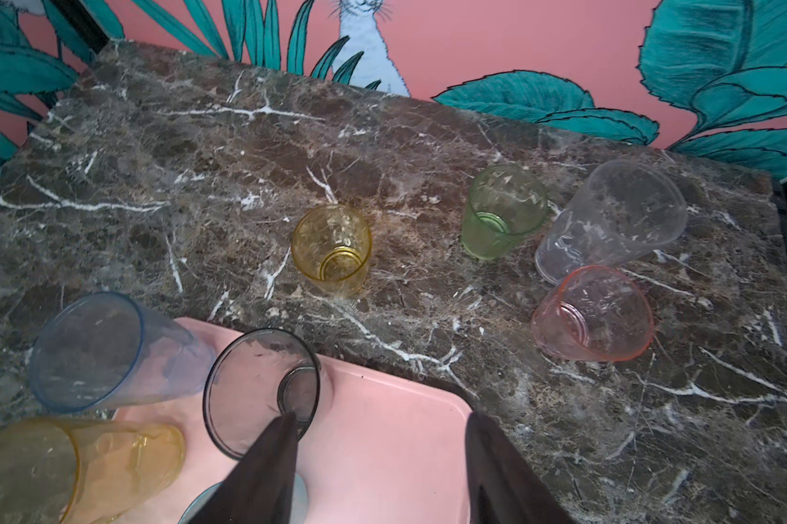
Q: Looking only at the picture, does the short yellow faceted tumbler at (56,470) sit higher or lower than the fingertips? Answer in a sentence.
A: In the picture, the short yellow faceted tumbler at (56,470) appears lower than the fingertips.
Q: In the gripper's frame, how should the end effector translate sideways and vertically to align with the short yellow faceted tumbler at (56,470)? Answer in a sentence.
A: The gripper should go 212 millimeters to the left and 126 millimeters down.
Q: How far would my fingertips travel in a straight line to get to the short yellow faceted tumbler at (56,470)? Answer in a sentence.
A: From the fingertips, the distance to the short yellow faceted tumbler at (56,470) comes to 255 millimeters.
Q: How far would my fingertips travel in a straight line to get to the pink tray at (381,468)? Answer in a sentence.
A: From the fingertips, the distance to the pink tray at (381,468) comes to 277 millimeters.
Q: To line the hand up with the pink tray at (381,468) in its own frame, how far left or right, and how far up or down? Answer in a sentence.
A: Move the gripper 5 millimeters to the right and 242 millimeters down.
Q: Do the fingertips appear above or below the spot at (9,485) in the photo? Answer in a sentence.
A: The fingertips appear above the spot at (9,485) in the photo.
